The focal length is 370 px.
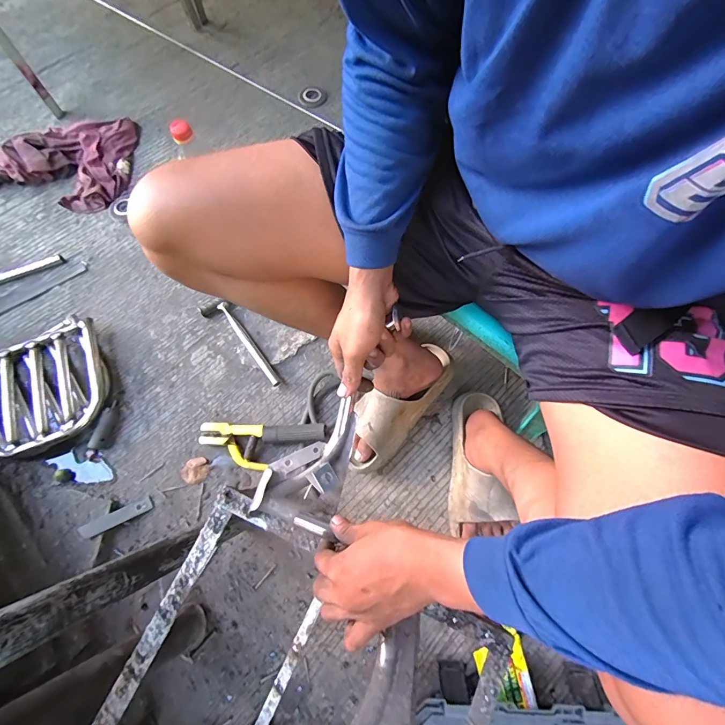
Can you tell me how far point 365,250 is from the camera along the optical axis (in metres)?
0.385

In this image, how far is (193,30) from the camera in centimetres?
113.7

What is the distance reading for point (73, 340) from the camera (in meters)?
0.812

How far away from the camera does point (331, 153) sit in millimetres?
414

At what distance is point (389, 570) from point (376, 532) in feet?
0.120

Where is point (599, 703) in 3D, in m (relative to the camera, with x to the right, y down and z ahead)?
(0.366, 0.527, 0.574)

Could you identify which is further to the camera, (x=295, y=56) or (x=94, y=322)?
(x=295, y=56)

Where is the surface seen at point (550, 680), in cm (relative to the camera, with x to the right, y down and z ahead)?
(31.4, 52.9, 62.0)

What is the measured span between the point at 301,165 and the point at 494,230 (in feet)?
0.729

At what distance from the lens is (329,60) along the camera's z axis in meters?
1.084

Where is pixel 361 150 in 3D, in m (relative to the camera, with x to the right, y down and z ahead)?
(-0.001, -0.206, 0.362)

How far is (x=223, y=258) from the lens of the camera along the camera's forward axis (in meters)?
0.429

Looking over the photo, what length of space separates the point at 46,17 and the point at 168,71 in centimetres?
46.4

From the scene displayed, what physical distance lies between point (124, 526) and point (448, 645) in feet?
2.048

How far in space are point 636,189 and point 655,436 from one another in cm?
20.0

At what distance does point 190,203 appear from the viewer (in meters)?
0.398

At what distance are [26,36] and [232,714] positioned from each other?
1.809 meters

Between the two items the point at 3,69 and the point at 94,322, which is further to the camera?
the point at 3,69

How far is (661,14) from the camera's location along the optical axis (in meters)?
0.148

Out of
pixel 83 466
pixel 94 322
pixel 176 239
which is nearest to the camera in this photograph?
pixel 176 239

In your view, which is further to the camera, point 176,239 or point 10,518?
point 10,518

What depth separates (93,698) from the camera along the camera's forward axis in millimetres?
447

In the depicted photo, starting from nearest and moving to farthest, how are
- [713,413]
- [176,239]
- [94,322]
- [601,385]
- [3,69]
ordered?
[713,413], [601,385], [176,239], [94,322], [3,69]
